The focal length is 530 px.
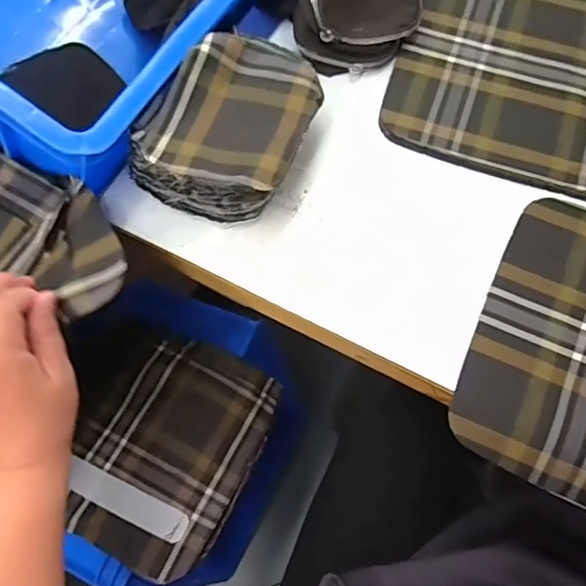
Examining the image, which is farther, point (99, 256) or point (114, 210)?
point (114, 210)

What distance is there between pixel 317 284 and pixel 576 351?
0.706 ft

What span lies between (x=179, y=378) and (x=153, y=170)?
0.273 m

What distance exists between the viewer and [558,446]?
0.383 meters

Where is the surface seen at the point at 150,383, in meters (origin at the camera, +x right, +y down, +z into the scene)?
(-0.166, 0.106, 0.616)

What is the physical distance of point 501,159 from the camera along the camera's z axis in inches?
18.60

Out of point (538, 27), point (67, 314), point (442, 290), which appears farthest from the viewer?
point (538, 27)

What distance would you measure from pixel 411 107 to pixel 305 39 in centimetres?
12.1

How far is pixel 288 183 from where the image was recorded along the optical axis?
479 millimetres

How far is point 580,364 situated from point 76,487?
1.670 feet

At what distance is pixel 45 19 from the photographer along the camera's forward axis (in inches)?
24.51

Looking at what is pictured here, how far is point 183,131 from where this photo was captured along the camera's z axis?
436 mm

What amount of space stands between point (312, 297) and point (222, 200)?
10.9 centimetres

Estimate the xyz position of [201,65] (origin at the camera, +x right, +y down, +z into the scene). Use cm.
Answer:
(-7.5, -18.8, 44.5)

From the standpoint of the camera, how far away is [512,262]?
438 mm

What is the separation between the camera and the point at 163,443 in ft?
1.918

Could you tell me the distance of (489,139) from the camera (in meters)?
0.477

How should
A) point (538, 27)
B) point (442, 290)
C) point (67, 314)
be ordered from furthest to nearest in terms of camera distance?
point (538, 27), point (442, 290), point (67, 314)

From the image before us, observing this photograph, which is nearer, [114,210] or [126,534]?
[114,210]

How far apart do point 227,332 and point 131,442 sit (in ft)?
0.576

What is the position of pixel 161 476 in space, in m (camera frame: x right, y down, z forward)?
(-0.142, 0.198, 0.568)

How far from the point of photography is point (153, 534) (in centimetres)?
53.8
